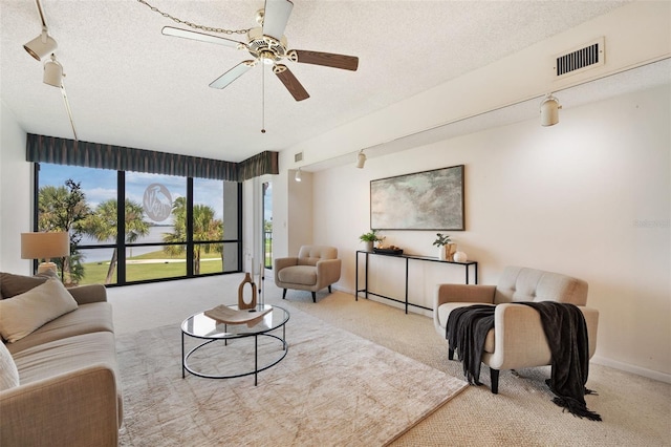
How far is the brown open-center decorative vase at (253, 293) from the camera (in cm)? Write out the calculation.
Edges: (247, 272), (247, 310)
Physical size ≈ 35.6 cm
Size in the image = 310 - 272 = 38 px
Focal length ≈ 290 px
Distance = focal length × physical size / size in the image = 290 × 35.6 / 38 = 271.7 cm
